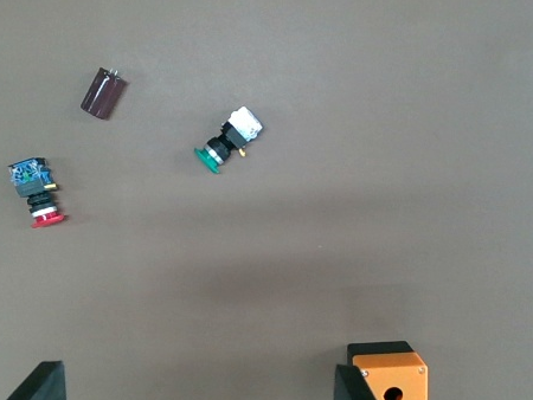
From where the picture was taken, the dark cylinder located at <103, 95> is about 51.2 centimetres away.
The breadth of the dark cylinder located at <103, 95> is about 3.4 centimetres.
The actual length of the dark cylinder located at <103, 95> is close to 5.4 centimetres.
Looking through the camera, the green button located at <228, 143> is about 51.9 centimetres away.
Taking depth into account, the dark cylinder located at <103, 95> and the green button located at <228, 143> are 14.9 centimetres apart.
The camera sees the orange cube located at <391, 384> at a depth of 52.0 centimetres.
